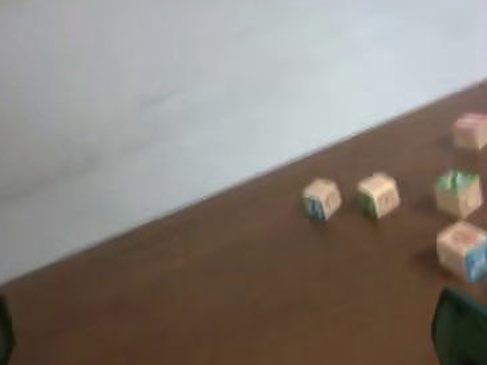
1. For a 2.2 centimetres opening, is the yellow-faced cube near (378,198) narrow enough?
Nope
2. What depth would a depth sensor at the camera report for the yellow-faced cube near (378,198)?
Roughly 45.7 centimetres
